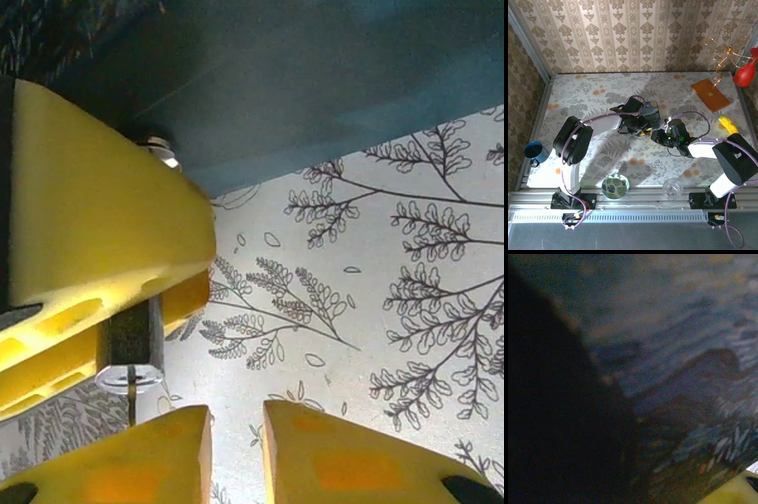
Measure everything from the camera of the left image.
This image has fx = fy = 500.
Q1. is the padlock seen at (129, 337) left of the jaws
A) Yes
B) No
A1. A

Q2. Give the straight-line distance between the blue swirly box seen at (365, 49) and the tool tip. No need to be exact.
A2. 3 inches

